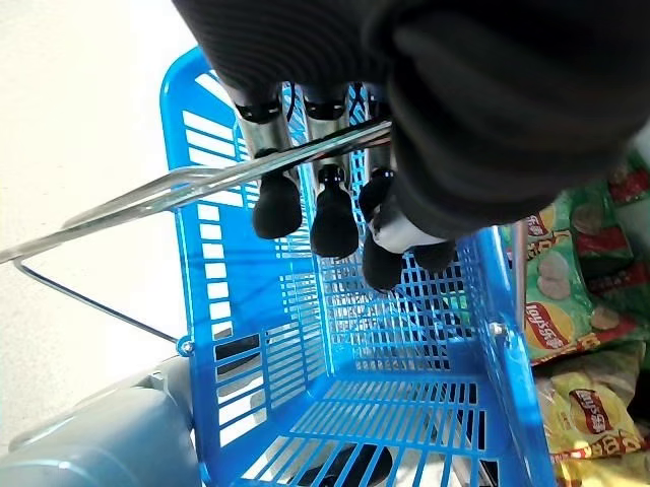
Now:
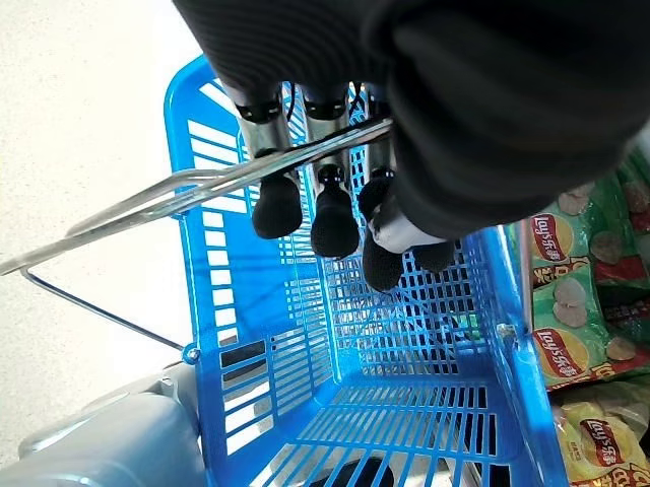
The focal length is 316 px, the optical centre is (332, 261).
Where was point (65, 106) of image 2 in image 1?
[39, 105]
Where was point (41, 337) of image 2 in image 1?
[29, 340]
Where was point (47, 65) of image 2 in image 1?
[18, 64]
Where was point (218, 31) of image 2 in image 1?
on the gripper
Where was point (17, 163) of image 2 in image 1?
out of view
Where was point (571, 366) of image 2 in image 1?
[557, 338]
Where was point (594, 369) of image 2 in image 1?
[580, 340]
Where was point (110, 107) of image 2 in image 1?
[85, 104]
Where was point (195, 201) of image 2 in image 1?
moved
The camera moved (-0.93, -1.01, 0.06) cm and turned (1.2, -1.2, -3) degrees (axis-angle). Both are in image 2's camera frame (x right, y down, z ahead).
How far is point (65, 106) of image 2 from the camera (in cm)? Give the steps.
Match in image 1: (39, 105)
Lens distortion: small
Corrected for the turn = (39, 105) rotated by (-1.2, 1.2, 3) degrees = (62, 101)
Parallax in y = 101 - 106 = -5 px, too small to triangulate
Estimated depth ~ 63.3 cm
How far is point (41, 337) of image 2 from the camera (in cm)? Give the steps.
Match in image 1: (29, 340)
Lens distortion: small
Corrected for the turn = (29, 340) rotated by (-1.2, 1.2, 3) degrees = (36, 330)
Parallax in y = 330 - 337 = -7 px, too small to triangulate
Estimated depth ~ 51.8 cm
